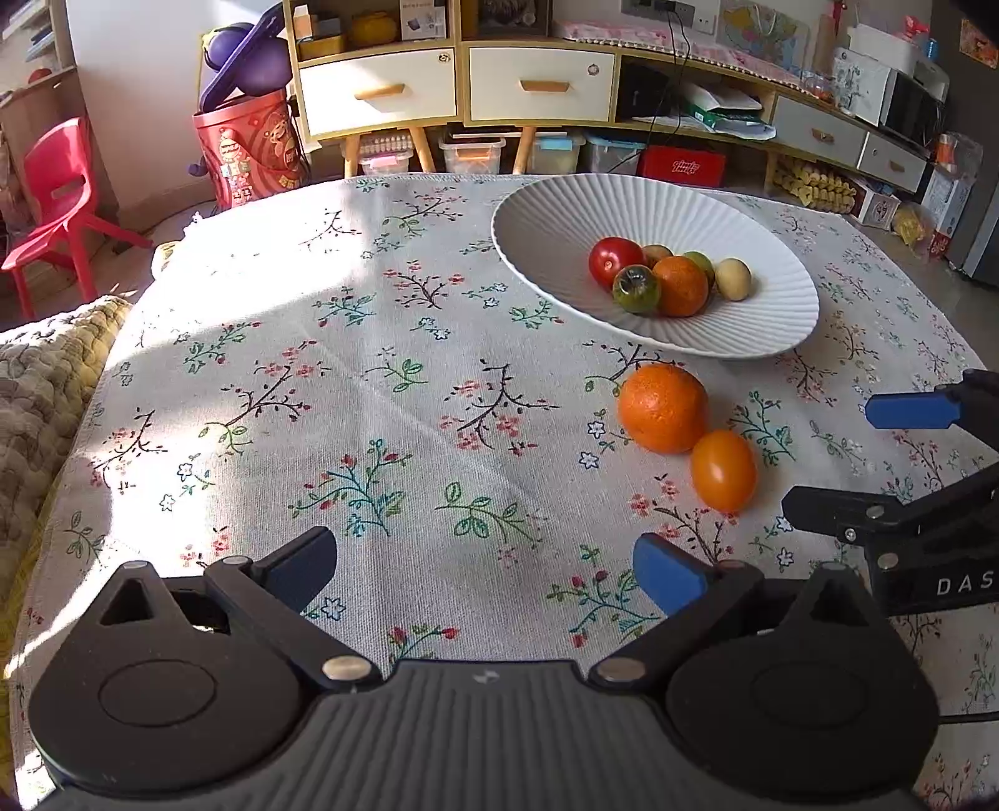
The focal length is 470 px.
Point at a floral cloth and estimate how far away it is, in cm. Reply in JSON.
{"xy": [338, 356], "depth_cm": 24.5}
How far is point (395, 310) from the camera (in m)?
0.265
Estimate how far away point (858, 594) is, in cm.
6.5
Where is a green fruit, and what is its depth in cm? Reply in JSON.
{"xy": [636, 286], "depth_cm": 22.6}
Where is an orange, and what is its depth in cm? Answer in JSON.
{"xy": [660, 403], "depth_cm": 18.5}
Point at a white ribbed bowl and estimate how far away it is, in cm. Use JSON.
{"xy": [546, 229], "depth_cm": 28.3}
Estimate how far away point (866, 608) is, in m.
0.061
